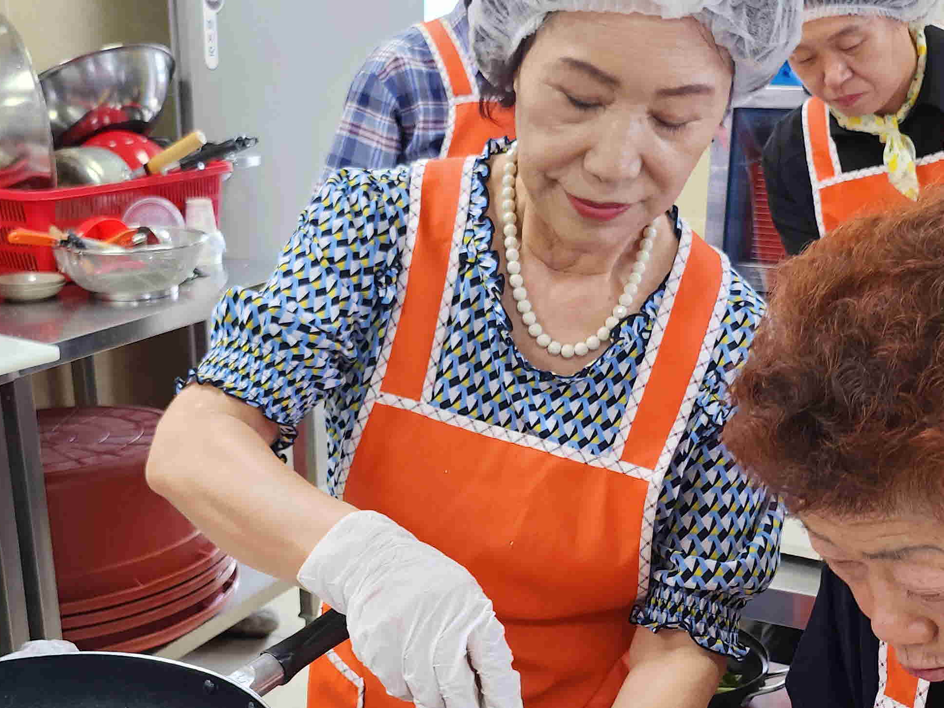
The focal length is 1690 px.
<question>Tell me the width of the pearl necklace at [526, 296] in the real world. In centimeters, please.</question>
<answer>Somewhere near 12.7 cm.</answer>
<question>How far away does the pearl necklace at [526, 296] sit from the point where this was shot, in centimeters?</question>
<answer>The depth is 119.4 cm.</answer>
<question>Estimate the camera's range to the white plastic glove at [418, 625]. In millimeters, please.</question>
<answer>That's 996 mm.</answer>
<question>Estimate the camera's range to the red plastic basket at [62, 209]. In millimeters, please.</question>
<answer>Roughly 2146 mm from the viewpoint.</answer>
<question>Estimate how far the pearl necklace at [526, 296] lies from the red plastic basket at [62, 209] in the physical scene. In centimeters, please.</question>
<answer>That's roughly 114.5 cm.</answer>
